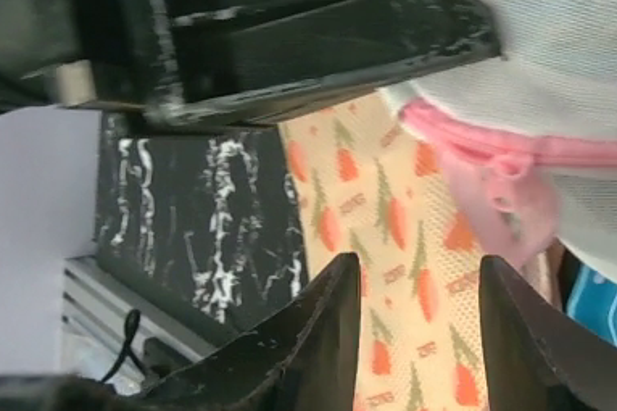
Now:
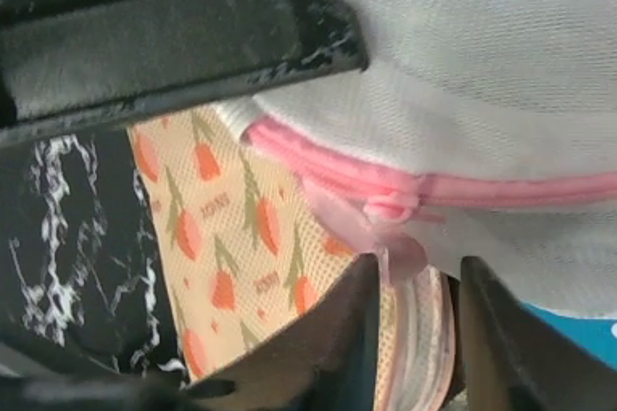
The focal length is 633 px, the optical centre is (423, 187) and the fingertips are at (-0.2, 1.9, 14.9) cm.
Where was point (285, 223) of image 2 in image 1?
[412, 220]
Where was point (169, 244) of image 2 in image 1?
[313, 237]
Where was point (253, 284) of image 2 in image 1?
[382, 275]
